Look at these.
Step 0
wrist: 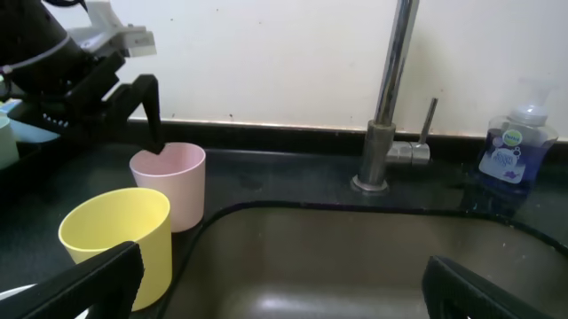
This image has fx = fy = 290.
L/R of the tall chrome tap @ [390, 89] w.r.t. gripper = right
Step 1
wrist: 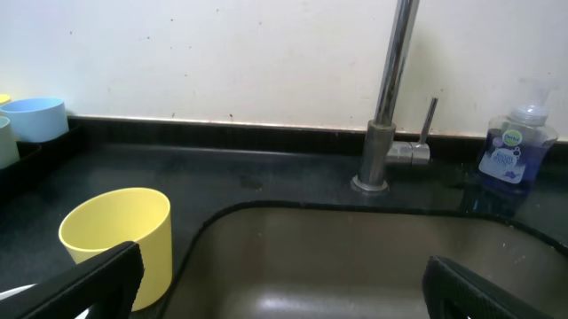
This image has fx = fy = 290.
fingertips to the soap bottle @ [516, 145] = 42.9 cm
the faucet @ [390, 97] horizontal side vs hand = right
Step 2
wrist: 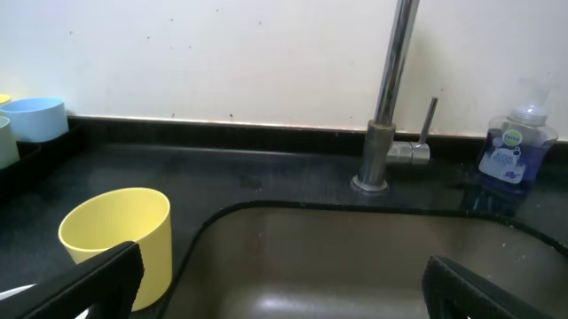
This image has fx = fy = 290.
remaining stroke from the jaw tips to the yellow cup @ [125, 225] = 10.5 cm
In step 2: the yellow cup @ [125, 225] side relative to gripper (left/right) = left
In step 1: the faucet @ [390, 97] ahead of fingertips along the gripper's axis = 28.1 cm
